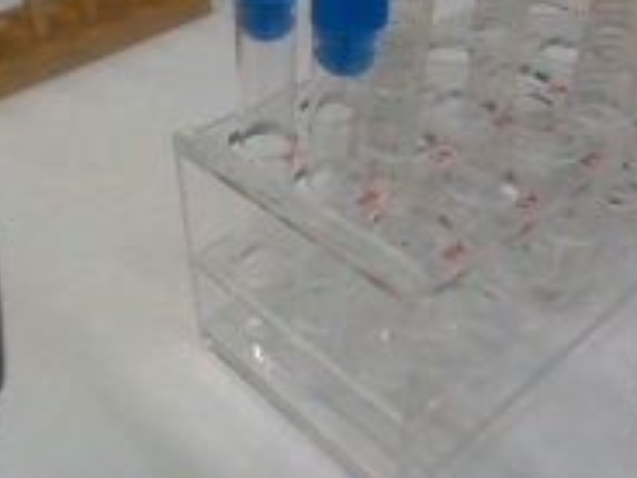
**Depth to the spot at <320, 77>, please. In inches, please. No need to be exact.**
6in.

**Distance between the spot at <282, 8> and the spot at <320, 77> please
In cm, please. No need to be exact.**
2cm.

